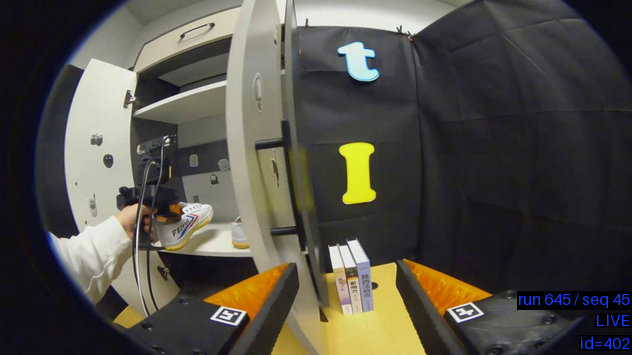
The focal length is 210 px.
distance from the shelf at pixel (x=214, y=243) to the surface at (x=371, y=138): 859 millimeters
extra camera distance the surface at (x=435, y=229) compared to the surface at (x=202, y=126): 254 millimeters
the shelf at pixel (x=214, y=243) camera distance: 502 millimeters
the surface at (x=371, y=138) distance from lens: 987 millimeters
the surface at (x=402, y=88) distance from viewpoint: 962 millimeters
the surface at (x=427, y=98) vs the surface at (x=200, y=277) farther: The surface at (x=427, y=98)
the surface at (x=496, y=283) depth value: 501 millimeters
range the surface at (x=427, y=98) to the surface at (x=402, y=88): 155 millimeters
